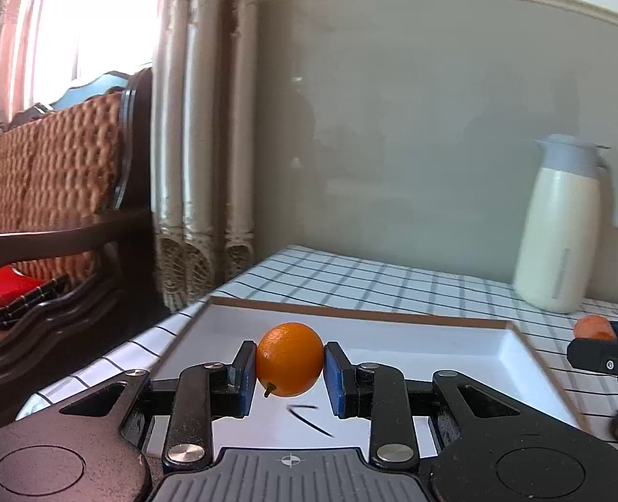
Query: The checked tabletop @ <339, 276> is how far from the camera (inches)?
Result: It's 22 inches away.
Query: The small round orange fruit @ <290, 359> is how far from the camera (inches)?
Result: It's 5 inches away.
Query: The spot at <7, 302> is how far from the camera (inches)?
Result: It's 23 inches away.
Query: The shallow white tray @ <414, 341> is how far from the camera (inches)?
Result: It's 14 inches away.
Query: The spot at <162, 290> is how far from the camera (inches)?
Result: It's 28 inches away.
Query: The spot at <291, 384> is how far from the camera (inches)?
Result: It's 5 inches away.
